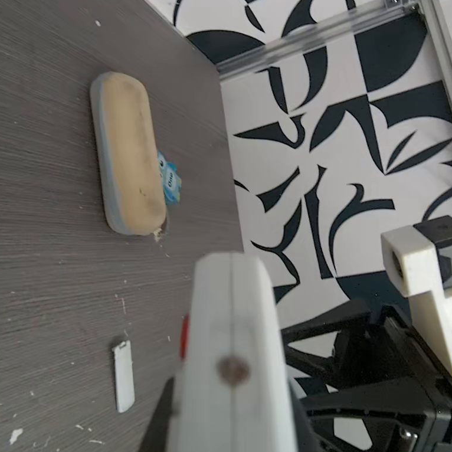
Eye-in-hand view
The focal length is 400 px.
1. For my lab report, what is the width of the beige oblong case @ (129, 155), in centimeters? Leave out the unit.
6.9
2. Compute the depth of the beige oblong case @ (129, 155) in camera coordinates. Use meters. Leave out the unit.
0.440
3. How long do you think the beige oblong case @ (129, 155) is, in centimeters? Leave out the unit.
17.5
